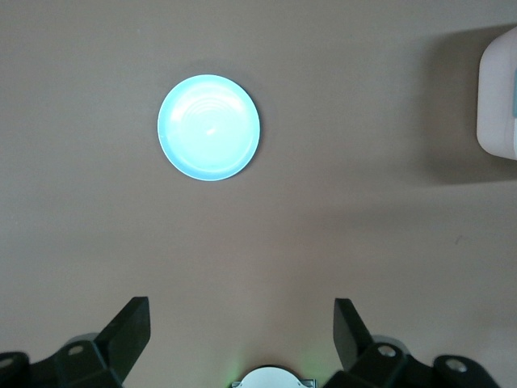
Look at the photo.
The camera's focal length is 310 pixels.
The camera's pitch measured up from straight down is 13 deg.
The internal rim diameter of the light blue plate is 0.173 metres.
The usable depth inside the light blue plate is 0.011 metres.
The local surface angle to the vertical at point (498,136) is 7 deg.
